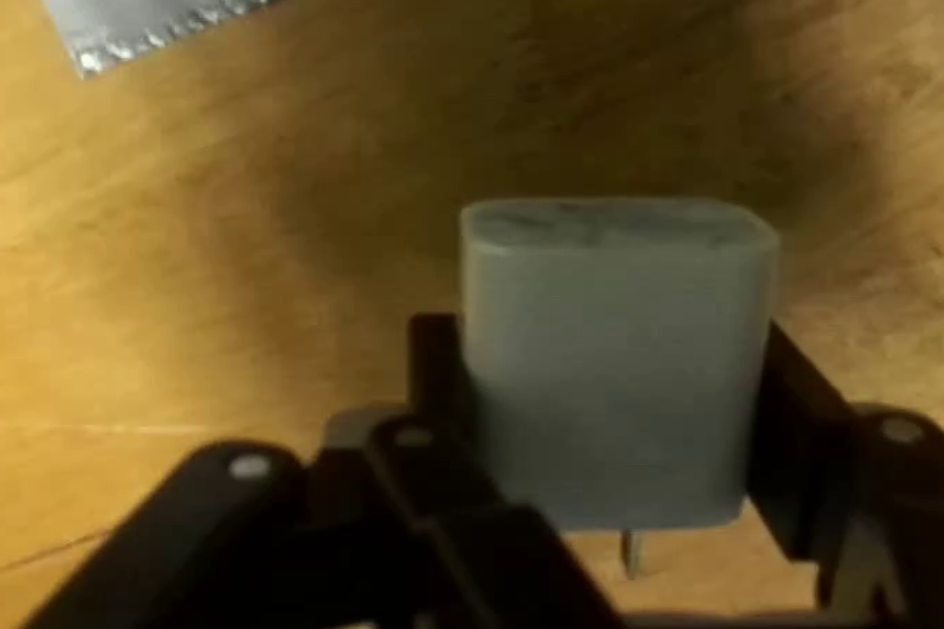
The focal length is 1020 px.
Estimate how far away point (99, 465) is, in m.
0.241
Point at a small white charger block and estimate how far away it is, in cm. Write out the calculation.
Location: (615, 285)
Edge pixels: (467, 365), (761, 362)
Apparent span = √((761 - 467)² + (365 - 362)²) = 294 px
True span ≈ 4.1 cm
Distance = focal length × true span / apparent span = 1020 × 4.1 / 294 = 14.2 cm
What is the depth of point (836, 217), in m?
0.207
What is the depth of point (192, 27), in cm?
19.0
